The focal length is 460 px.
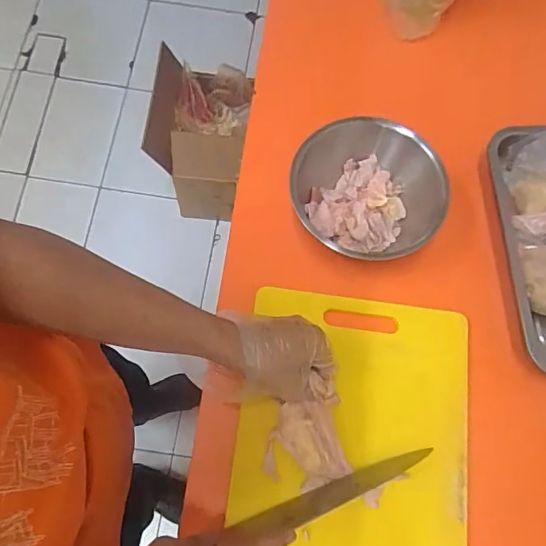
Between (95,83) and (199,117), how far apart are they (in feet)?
1.863

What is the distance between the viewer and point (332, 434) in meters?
0.475

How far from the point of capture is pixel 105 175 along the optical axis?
5.220 feet

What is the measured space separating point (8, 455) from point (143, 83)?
1.650 meters

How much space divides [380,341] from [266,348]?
177 mm

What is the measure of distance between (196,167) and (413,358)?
3.108 feet

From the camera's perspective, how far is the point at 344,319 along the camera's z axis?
54.4 centimetres

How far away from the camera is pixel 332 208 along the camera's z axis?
0.562 metres

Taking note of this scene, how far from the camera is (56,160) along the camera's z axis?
1.571 meters

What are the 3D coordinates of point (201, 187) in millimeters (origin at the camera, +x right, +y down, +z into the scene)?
(-210, -236, 1367)

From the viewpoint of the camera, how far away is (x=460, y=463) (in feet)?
1.553

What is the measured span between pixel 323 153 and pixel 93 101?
4.623ft

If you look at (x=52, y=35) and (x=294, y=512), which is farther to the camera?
(x=52, y=35)

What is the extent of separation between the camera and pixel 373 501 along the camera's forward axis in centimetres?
44.0

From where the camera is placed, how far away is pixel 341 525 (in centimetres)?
47.0

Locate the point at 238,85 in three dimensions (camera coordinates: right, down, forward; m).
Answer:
(-0.103, -0.526, 1.415)

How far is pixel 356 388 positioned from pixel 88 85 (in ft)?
5.377

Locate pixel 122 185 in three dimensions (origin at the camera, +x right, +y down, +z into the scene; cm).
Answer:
(-50.9, -27.9, 157.7)

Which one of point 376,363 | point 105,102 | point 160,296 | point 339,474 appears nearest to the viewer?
point 160,296

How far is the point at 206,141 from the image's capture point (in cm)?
126.8

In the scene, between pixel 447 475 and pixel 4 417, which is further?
pixel 447 475

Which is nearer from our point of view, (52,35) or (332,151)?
(332,151)

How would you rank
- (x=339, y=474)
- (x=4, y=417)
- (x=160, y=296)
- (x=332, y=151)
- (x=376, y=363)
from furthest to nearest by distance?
(x=332, y=151) → (x=376, y=363) → (x=339, y=474) → (x=160, y=296) → (x=4, y=417)
